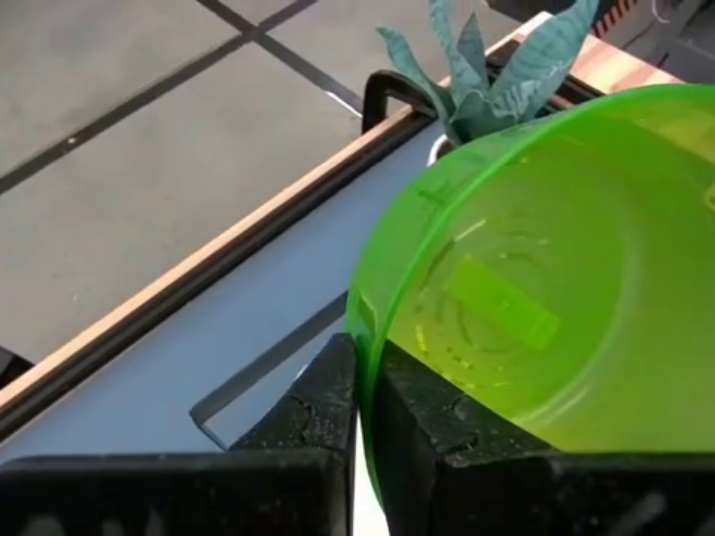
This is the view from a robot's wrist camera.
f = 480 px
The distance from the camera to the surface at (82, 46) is 2106 mm.
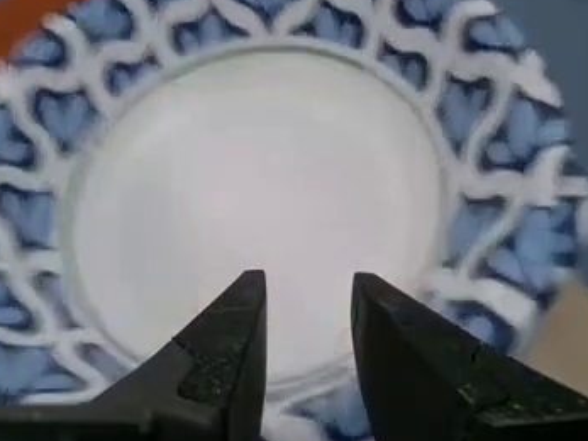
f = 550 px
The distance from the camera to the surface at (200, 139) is 214 mm.
